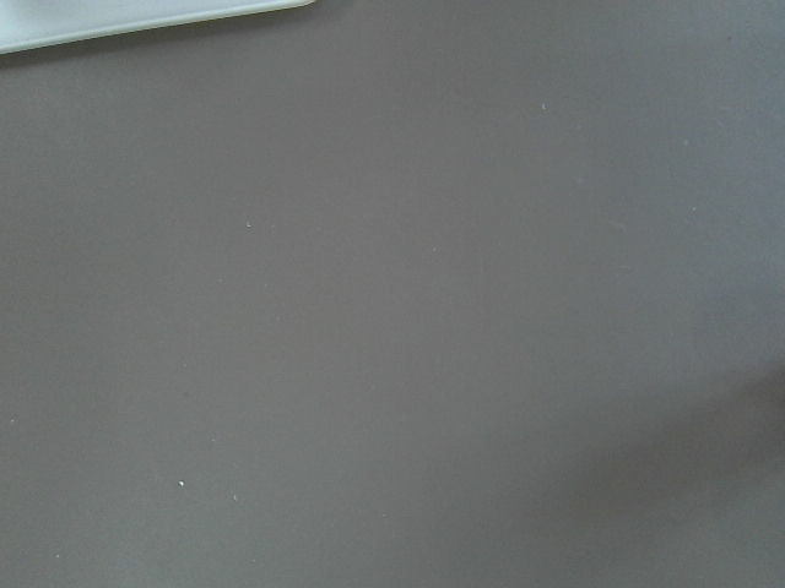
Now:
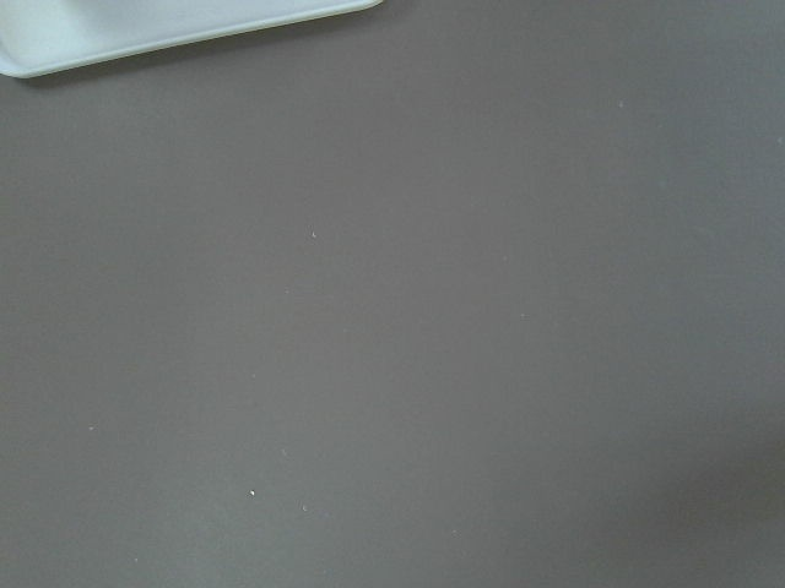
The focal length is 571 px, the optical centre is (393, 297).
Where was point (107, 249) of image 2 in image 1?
[34, 237]
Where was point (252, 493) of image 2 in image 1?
[181, 483]
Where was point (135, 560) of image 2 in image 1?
[58, 557]
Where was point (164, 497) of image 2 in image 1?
[90, 491]
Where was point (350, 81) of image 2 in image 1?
[285, 76]
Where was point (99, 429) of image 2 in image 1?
[22, 421]
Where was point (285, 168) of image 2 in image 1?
[219, 158]
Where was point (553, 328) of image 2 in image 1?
[479, 317]
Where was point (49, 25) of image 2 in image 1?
out of view
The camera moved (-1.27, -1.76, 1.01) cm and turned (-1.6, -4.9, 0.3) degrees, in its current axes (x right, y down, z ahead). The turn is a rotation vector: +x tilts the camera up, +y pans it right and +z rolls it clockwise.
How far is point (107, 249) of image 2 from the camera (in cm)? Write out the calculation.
Match in image 1: (34, 237)
Lens distortion: small
Corrected for the turn = (34, 237) rotated by (1.6, 4.9, -0.3) degrees = (97, 226)
Shift in y = 226 - 249 = -23 px
Pixels from centre = 226 - 297 = -71 px
Depth = (focal length × move down - pixels from centre × move ahead) / shift = (571 × (-1.76) - (-71) × 1.01) / (-23) = (-1004.96 - (-71.71)) / (-23) = -933.25 / (-23) = 40.6 cm
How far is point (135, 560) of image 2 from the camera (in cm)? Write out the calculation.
Match in image 1: (58, 557)
Lens distortion: small
Corrected for the turn = (58, 557) rotated by (1.6, 4.9, -0.3) degrees = (125, 529)
Shift in y = 529 - 560 = -31 px
Pixels from centre = 529 - 297 = 232 px
Depth = (focal length × move down - pixels from centre × move ahead) / shift = (571 × (-1.76) - 232 × 1.01) / (-31) = (-1004.96 - 234.32) / (-31) = -1239.28 / (-31) = 40.0 cm
